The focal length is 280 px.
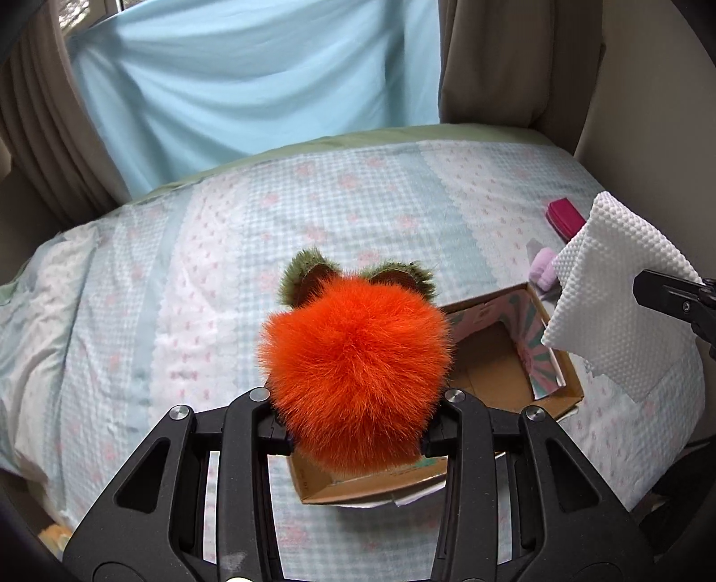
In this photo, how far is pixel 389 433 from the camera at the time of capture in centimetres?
6.3

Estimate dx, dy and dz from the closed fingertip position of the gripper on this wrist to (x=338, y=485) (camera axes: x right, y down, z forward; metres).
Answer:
(-0.022, 0.194, 0.103)

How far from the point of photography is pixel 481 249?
44.9cm

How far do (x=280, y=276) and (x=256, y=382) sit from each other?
0.579ft

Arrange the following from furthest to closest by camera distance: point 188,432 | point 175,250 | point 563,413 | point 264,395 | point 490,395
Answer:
point 175,250
point 490,395
point 563,413
point 264,395
point 188,432

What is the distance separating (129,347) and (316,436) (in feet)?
1.762

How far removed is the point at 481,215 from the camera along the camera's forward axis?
491 millimetres

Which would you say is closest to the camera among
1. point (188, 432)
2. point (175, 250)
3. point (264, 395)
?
point (188, 432)

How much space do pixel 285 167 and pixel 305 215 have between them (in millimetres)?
184

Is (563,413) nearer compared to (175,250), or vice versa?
(563,413)

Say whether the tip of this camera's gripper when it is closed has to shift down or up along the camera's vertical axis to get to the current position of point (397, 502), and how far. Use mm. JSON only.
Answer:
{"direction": "down", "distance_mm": 173}

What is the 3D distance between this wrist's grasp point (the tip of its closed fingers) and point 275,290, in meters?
0.328

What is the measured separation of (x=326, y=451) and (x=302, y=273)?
6.1 cm

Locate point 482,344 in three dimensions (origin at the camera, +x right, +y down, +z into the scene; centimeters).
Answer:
(17.3, 9.8, 35.1)

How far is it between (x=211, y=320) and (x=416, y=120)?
93.1 centimetres

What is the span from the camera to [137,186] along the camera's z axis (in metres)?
0.830

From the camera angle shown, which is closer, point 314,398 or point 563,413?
point 314,398

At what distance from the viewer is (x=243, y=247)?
1.600 feet

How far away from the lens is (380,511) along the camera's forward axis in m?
0.239

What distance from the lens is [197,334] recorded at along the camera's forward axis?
392mm

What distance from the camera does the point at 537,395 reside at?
0.285 m

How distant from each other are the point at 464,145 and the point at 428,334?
69.4cm

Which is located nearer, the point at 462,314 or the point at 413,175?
the point at 462,314

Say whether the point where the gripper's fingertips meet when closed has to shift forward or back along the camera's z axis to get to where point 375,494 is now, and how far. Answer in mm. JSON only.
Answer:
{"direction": "forward", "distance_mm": 55}

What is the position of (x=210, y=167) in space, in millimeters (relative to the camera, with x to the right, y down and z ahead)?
(-566, -410, 885)

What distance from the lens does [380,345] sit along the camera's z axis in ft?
0.235

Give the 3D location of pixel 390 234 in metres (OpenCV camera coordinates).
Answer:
(0.056, -0.069, 0.474)
